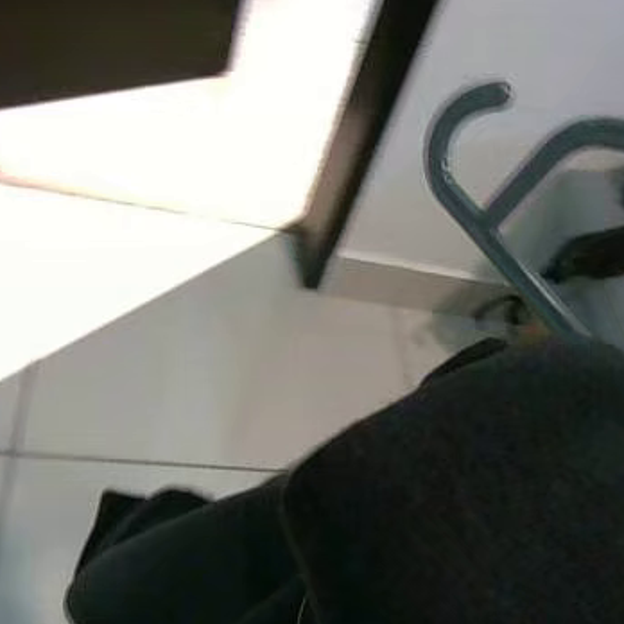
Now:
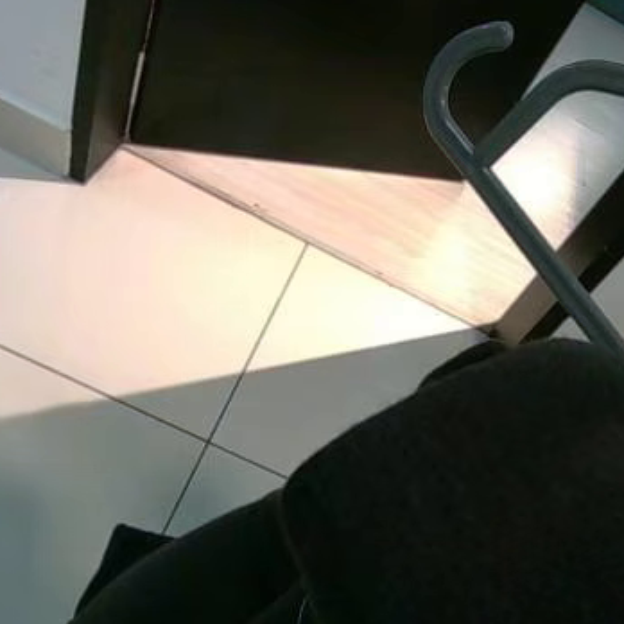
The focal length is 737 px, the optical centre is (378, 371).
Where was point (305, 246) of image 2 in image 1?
[67, 198]
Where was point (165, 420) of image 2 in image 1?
out of view
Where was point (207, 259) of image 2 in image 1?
out of view
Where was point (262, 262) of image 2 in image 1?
[23, 232]
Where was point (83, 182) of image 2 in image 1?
out of view
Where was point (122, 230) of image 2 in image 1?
out of view
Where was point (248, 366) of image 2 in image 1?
[39, 355]
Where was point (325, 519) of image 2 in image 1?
on the gripper
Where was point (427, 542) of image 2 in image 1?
on the gripper
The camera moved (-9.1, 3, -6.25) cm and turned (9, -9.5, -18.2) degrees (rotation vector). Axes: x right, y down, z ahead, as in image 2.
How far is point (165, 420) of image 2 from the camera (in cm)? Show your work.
Same point in image 1: out of view, so can't triangulate
Estimated depth ≈ 103.1 cm
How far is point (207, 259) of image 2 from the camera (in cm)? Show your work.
Same point in image 1: out of view, so can't triangulate
Estimated depth ≈ 123.6 cm
